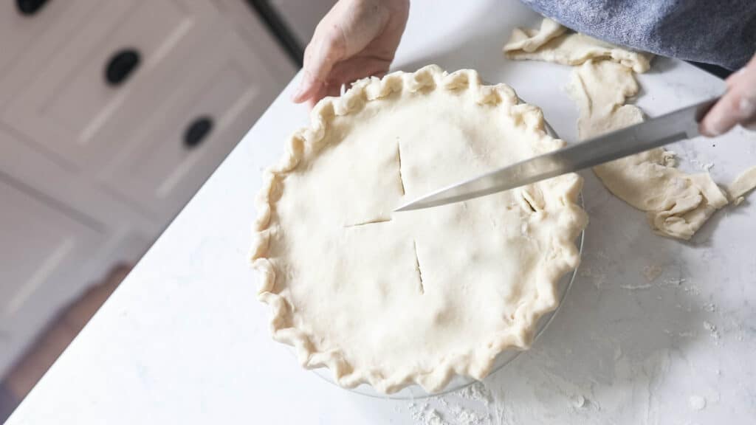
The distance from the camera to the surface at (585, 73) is 66.0 centimetres.
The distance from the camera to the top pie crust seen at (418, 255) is 60.6 centimetres.
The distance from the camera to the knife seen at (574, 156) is 52.5 centimetres.
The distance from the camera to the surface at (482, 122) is 63.0 centimetres.
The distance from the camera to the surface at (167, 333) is 69.7 centimetres.
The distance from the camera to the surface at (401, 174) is 63.1 centimetres.
